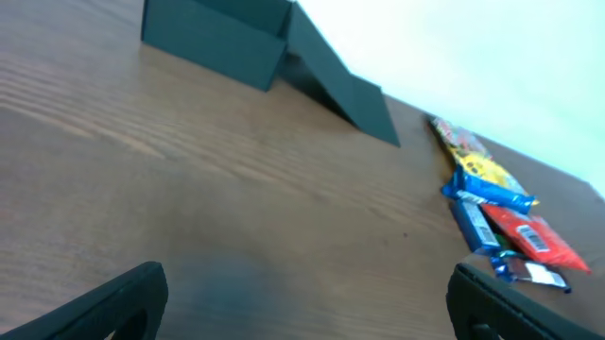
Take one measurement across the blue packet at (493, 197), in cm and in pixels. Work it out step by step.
Actual size ~ 13.9 cm
Opposite edges: (449, 179), (527, 211)
Size in the image = sqrt((527 - 449)**2 + (211 - 179)**2) = 84 px
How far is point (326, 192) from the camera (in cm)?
36.9
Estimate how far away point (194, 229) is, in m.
0.265
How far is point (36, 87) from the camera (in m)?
0.290
